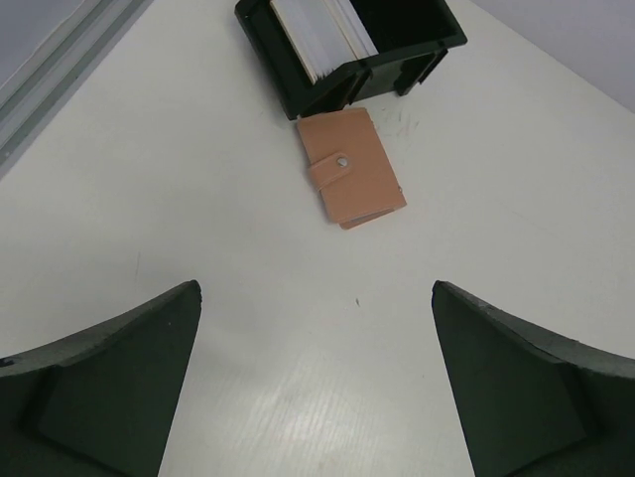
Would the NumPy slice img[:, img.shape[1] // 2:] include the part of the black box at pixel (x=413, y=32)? yes
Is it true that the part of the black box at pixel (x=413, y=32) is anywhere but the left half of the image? yes
